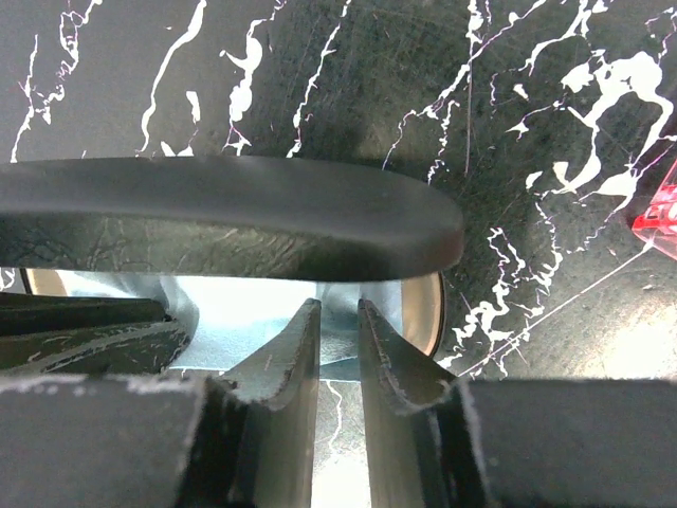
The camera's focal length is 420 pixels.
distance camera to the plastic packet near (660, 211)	12.0cm.
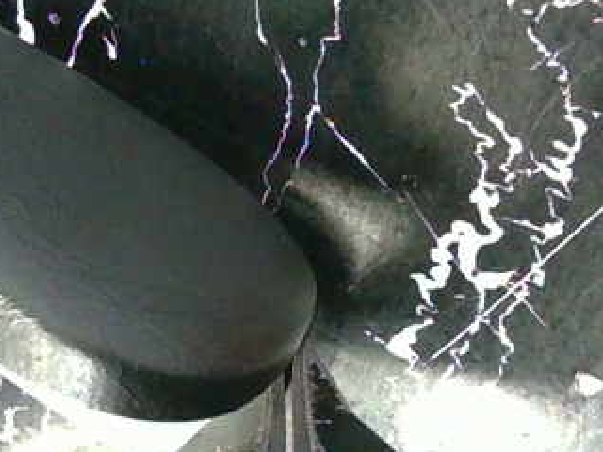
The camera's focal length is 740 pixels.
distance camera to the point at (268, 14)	14.3cm.
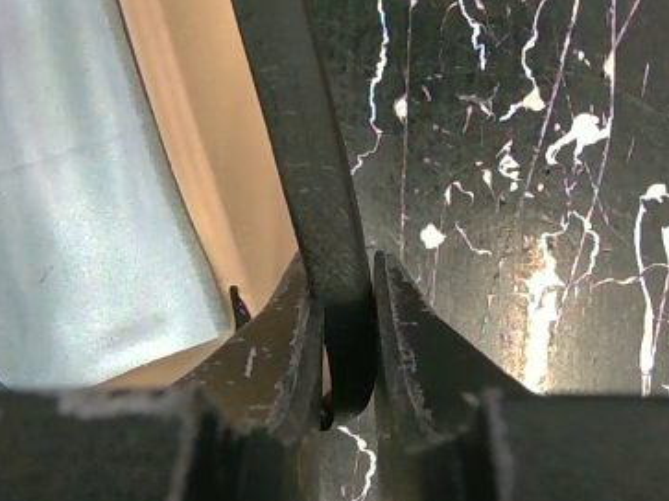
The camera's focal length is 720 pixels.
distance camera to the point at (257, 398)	8.0cm.
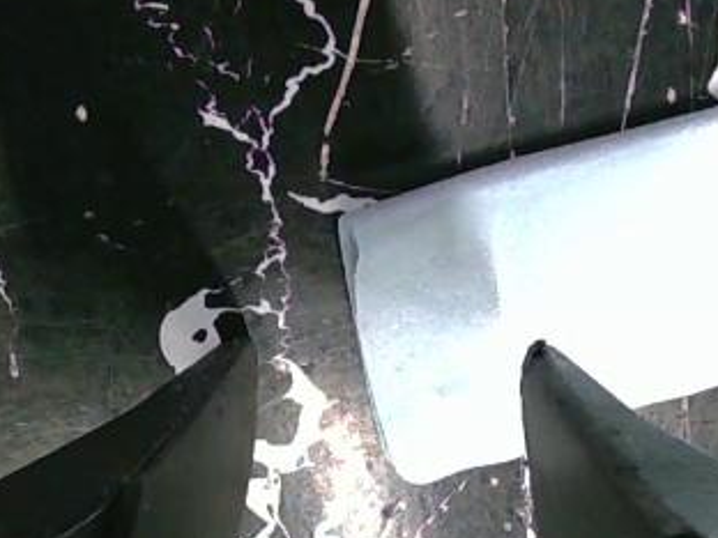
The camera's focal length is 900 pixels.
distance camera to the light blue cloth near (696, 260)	17.0cm.
